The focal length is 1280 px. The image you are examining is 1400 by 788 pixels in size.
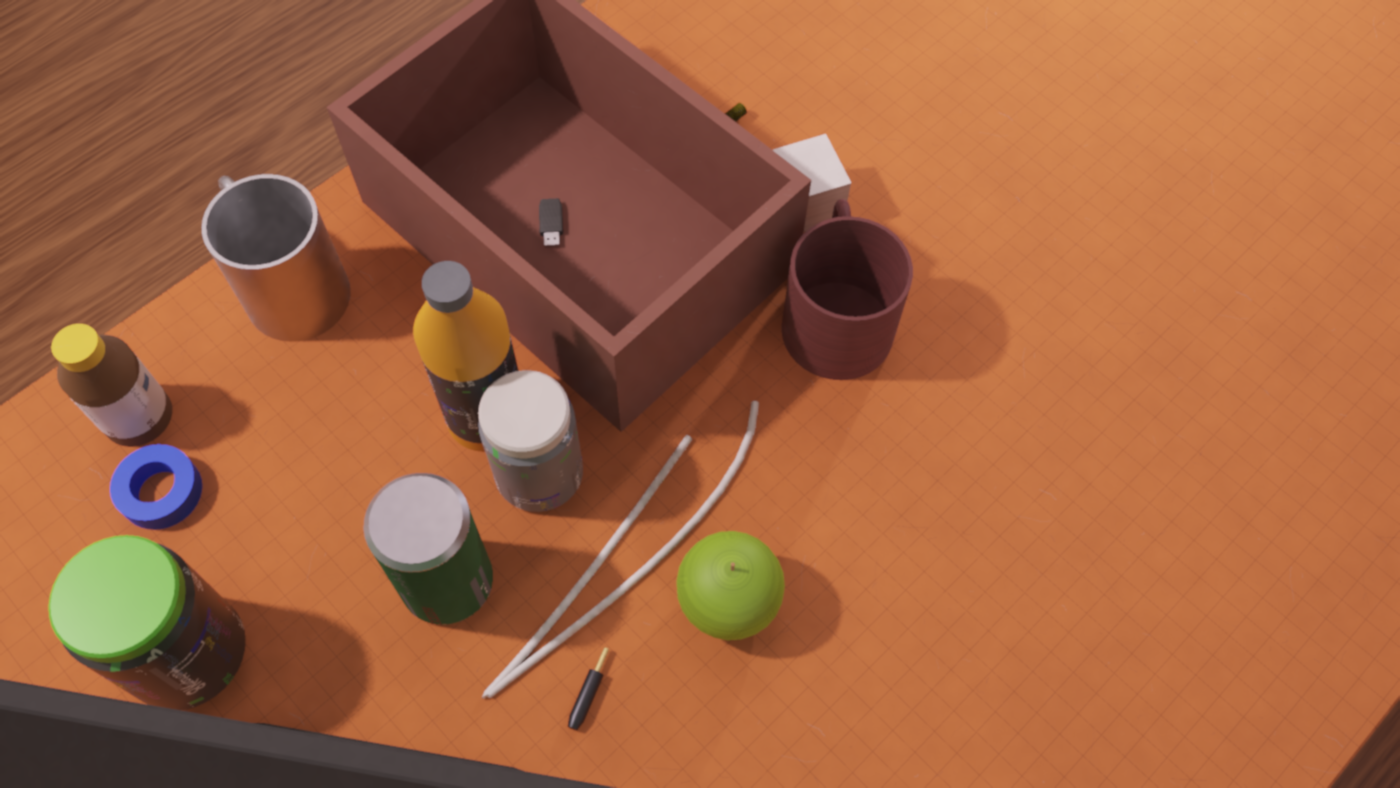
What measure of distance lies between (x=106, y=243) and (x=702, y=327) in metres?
1.383

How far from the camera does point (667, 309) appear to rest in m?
0.872

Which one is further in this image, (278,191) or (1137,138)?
(1137,138)

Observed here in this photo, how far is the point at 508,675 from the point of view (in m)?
0.872

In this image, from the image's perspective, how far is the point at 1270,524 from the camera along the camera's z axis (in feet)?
3.069

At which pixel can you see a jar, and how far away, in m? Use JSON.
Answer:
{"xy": [147, 622], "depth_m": 0.758}

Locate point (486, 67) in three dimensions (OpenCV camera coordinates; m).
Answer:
(-0.174, -0.265, 1.041)

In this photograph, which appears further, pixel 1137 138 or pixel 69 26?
pixel 69 26

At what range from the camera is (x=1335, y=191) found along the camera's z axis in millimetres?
1070

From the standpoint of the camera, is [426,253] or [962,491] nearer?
[962,491]

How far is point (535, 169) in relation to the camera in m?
1.064

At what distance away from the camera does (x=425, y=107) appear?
101.5 centimetres

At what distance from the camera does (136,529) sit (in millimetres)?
920

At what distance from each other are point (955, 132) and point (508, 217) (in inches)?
15.16

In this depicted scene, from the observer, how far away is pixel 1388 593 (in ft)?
2.996

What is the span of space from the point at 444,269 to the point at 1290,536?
63.0cm

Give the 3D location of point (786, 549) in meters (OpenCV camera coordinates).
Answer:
(0.062, 0.112, 0.921)

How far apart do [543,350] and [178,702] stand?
0.347 m
